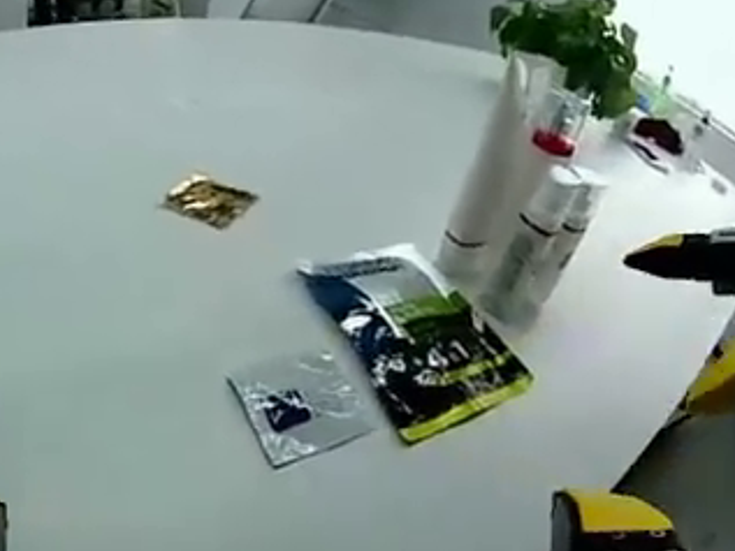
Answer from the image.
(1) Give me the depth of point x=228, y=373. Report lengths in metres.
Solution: 0.269
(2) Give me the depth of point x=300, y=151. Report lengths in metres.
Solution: 0.525
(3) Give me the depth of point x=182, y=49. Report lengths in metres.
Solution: 0.774
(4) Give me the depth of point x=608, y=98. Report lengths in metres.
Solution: 0.989
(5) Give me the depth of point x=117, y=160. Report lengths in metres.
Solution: 0.417
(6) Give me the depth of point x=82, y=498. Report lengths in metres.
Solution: 0.182
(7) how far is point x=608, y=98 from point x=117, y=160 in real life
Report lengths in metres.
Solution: 1.034
